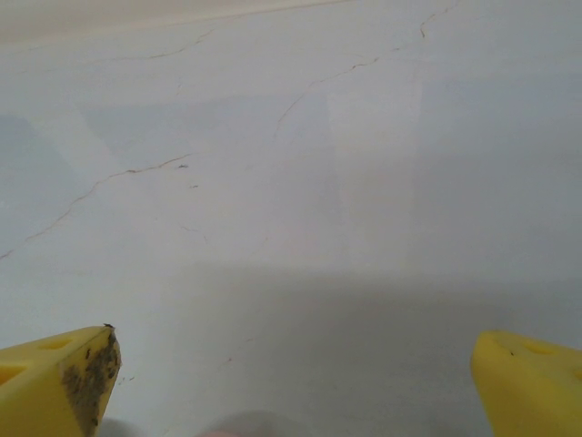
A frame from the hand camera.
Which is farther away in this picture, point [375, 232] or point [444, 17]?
Point [444, 17]

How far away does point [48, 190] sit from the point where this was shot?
0.267 m

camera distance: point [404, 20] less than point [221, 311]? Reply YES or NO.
NO

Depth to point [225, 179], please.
0.235 m

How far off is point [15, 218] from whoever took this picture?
0.255 m

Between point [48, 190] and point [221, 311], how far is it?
0.186 m

